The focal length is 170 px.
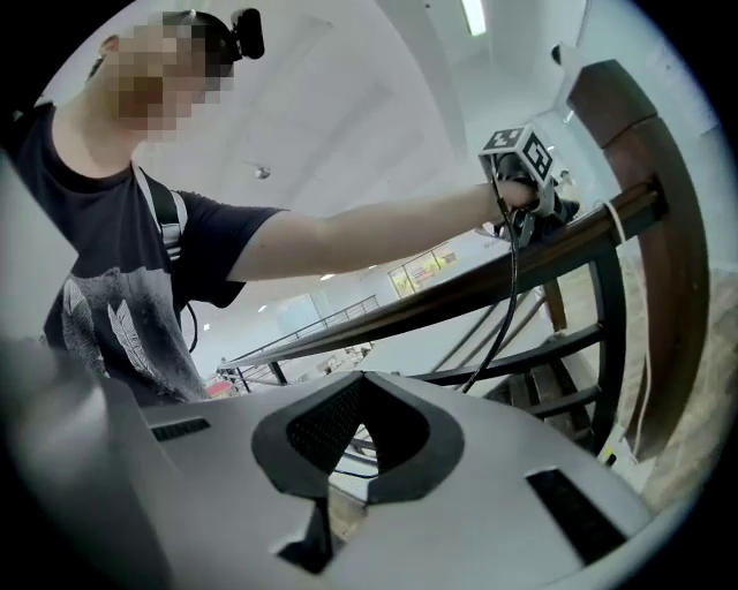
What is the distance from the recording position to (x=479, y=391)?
160.1cm

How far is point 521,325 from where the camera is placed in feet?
4.430

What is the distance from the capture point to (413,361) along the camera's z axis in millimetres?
2148

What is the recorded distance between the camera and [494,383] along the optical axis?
4.913ft

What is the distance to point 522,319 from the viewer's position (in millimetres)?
1342

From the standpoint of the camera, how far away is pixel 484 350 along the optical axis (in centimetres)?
159.0

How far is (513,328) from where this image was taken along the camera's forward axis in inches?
55.22

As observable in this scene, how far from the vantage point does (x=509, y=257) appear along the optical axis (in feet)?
0.912
